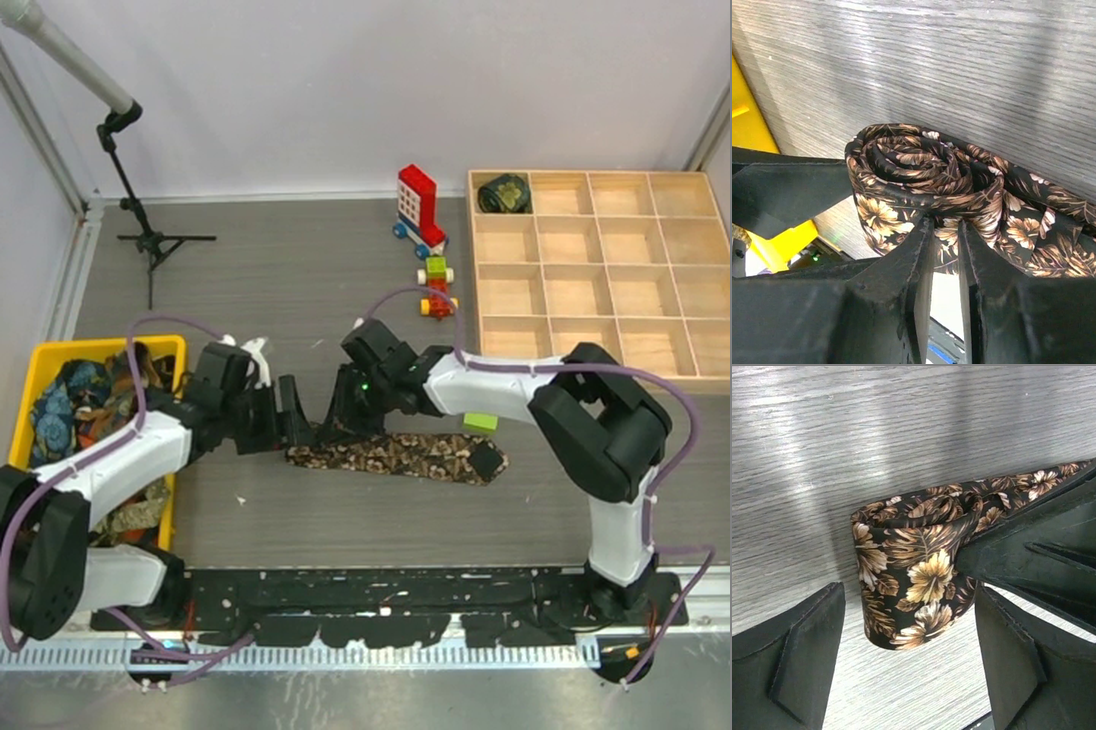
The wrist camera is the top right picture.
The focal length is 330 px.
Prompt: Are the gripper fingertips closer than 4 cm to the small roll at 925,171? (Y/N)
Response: Y

